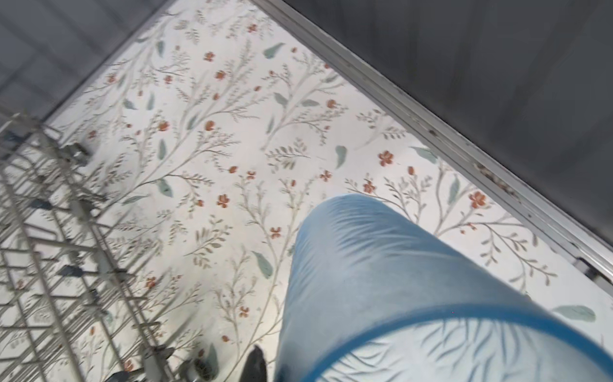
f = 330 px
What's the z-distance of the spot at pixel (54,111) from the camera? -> 0.527 meters.
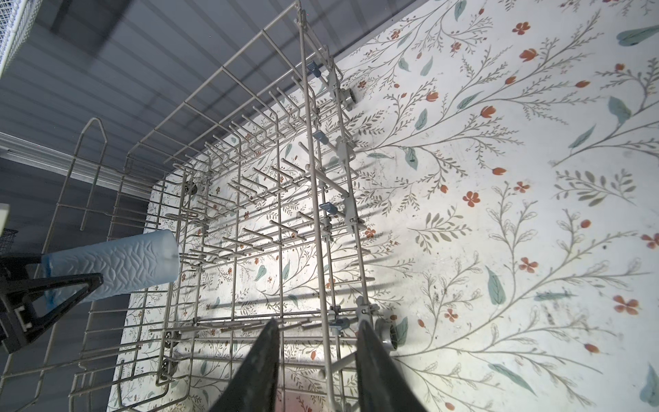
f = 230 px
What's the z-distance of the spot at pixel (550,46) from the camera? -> 0.265 meters.
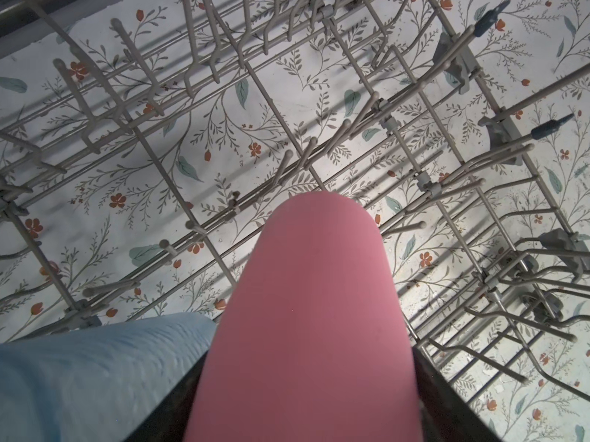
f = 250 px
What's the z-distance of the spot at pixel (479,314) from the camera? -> 0.253 meters.
